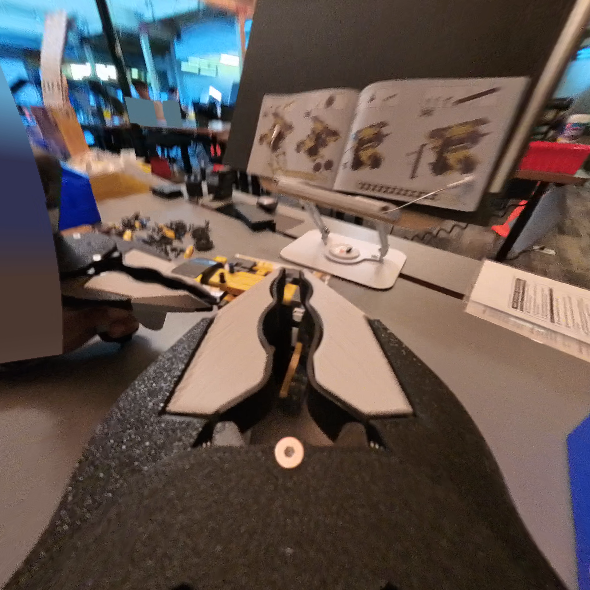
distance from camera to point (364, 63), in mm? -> I'd estimate 322 mm.
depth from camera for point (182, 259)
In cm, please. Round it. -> Around 47 cm.
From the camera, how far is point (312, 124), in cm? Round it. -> Point (312, 124) sits about 37 cm away.
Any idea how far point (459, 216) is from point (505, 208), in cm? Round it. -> Best guess: 403 cm.
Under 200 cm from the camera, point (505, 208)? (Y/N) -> N.
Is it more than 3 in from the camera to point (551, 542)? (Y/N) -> Y.
